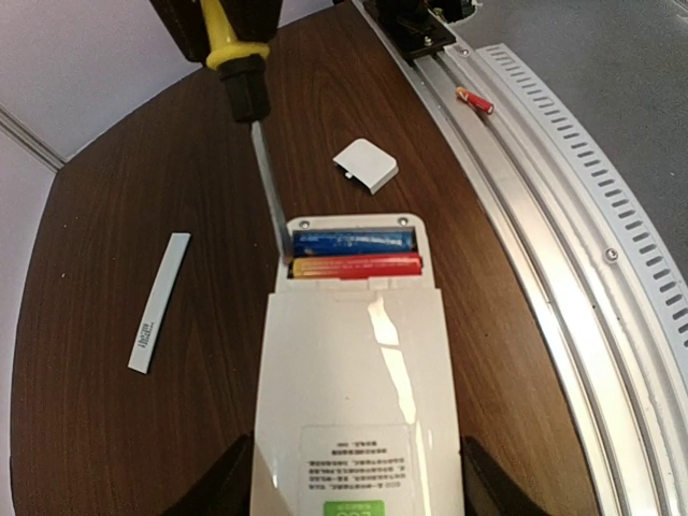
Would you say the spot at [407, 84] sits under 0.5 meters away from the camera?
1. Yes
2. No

1

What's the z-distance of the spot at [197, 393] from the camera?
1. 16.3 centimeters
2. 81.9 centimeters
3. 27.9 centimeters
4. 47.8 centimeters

3

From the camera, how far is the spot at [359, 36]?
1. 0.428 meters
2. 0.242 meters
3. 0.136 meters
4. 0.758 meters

1

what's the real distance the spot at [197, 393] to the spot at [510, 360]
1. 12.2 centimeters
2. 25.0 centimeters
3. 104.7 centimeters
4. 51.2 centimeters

2

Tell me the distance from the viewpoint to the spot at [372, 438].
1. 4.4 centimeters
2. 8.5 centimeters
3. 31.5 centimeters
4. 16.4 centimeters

2

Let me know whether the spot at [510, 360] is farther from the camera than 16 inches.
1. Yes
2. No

2

